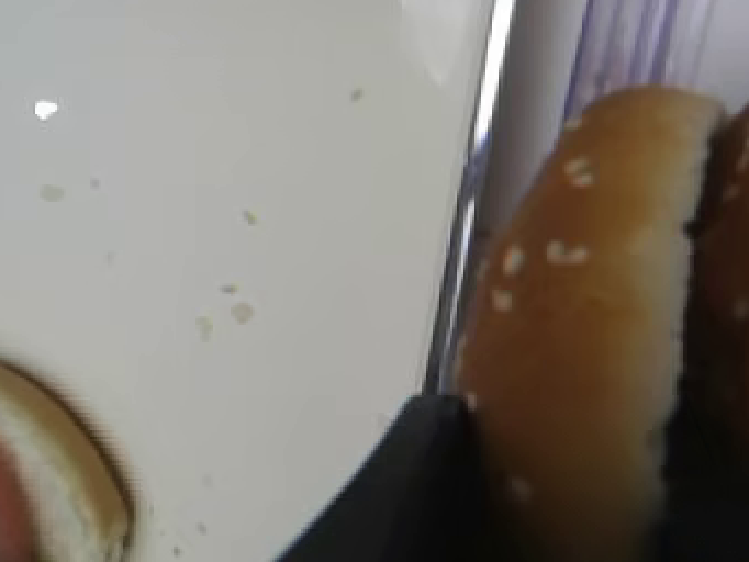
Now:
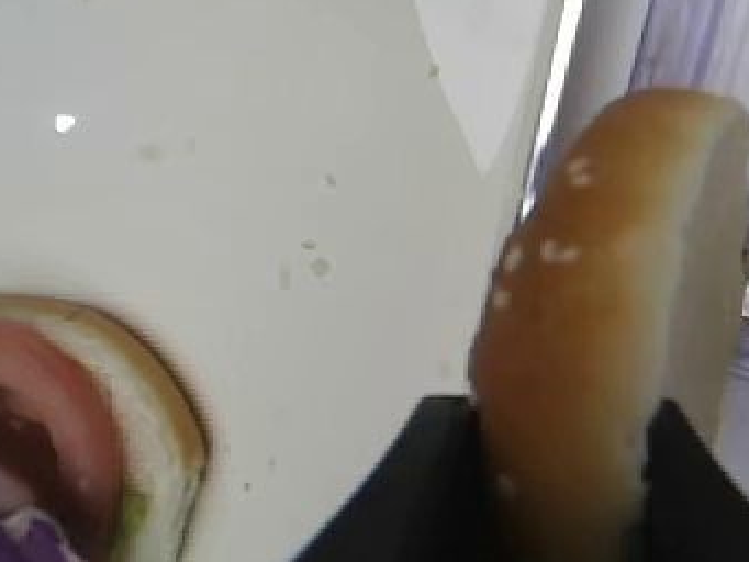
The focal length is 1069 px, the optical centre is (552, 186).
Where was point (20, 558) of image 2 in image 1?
out of view
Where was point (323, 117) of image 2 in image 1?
[238, 147]
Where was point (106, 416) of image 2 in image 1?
[11, 485]
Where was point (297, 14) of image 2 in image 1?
[202, 33]
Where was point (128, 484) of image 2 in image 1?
[40, 557]
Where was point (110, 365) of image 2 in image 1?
[14, 428]
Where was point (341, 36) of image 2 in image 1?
[252, 56]
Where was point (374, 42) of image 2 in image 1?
[289, 63]
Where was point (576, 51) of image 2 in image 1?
[514, 68]
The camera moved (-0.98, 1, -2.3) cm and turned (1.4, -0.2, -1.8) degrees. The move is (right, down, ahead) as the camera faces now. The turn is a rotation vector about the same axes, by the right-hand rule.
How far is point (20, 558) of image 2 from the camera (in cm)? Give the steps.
Match in image 1: out of view, so can't triangulate
Estimated depth ≈ 21.2 cm
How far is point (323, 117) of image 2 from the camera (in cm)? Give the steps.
Match in image 1: (238, 147)
Lens distortion: small
Corrected for the turn = (238, 147) rotated by (-1.4, 0.2, 1.8) degrees = (243, 163)
Parallax in x = 243 − 323 = -80 px
Pixels from centre = 243 − 552 = -309 px
Depth = (focal length × move right − pixels from centre × move ahead) ÷ parallax = (1069 × (-0.98) − (-309) × (-2.3)) ÷ (-80) = (-1047.62 − 710.7) ÷ (-80) = -1758.32 ÷ (-80) = 22.0 cm
